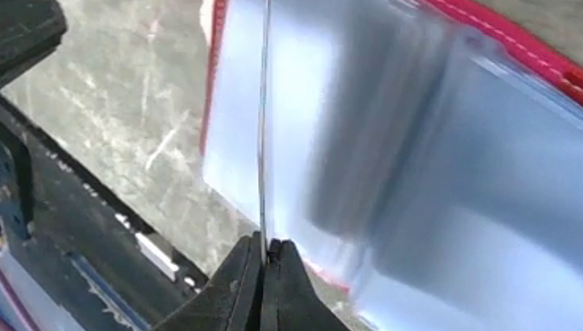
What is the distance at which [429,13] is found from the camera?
156 millimetres

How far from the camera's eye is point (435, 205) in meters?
0.169

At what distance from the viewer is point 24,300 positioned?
0.490 metres

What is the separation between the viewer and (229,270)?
0.121 meters

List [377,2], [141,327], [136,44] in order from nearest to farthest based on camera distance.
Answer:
[377,2] < [136,44] < [141,327]

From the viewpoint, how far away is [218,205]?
0.259m

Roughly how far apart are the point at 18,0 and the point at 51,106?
0.160 meters

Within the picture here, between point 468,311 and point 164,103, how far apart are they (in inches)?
5.52

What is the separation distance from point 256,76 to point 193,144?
0.066 meters

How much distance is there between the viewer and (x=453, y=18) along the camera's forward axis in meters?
0.153

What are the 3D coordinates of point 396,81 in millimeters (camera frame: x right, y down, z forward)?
(25, -20, 164)

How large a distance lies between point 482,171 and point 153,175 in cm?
16.6

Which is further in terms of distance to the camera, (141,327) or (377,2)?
(141,327)

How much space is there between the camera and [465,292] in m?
0.171

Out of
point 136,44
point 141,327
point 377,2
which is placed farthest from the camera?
point 141,327

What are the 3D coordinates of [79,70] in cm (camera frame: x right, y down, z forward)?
(-9.3, -4.2, 30.1)

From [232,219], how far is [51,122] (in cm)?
14.0

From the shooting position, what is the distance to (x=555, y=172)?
14.3 cm

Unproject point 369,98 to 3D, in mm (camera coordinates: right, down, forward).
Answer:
(19, -17, 171)

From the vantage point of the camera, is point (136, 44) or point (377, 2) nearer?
point (377, 2)

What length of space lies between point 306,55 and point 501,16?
0.173 feet

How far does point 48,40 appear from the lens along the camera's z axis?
7.19 inches
